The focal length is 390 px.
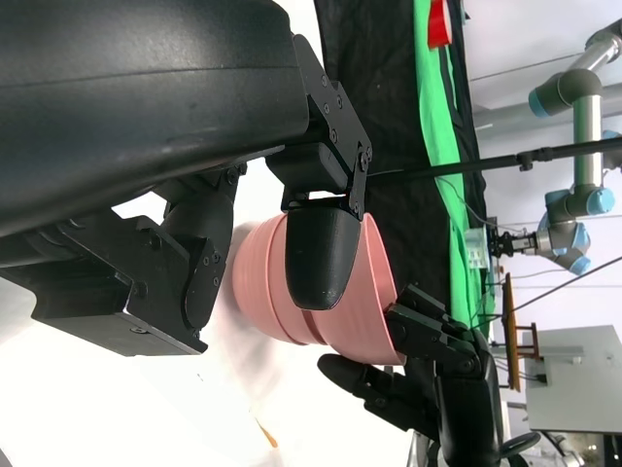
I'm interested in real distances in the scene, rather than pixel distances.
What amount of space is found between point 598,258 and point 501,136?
82.6 centimetres

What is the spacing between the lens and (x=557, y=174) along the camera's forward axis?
185.3 centimetres

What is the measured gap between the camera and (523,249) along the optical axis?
1.321 m

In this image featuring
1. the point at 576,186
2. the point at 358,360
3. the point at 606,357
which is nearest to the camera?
the point at 358,360

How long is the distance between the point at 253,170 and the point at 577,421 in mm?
1498

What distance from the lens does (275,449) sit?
371mm

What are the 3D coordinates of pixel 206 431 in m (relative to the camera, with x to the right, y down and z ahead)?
(-0.084, 0.153, 0.295)

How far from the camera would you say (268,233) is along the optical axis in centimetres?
30.9

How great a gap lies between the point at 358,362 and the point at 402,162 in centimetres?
77.6

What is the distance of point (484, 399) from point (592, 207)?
1238mm

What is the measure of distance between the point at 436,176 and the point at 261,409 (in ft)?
2.475

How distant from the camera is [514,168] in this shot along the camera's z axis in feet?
6.280

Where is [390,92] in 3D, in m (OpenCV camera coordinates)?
(0.186, -0.353, 0.963)

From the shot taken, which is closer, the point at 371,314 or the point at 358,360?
the point at 371,314

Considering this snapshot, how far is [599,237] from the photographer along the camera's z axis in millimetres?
2007

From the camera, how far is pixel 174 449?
26.6 cm

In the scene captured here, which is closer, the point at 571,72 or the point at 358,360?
the point at 358,360

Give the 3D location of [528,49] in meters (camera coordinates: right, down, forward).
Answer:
(1.248, -1.085, 2.244)

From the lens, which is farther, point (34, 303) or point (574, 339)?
point (574, 339)

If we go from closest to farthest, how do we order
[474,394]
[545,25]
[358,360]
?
1. [474,394]
2. [358,360]
3. [545,25]

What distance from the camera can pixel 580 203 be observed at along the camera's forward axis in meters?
1.208

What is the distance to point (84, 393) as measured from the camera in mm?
216

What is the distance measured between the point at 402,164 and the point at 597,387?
3.782 ft
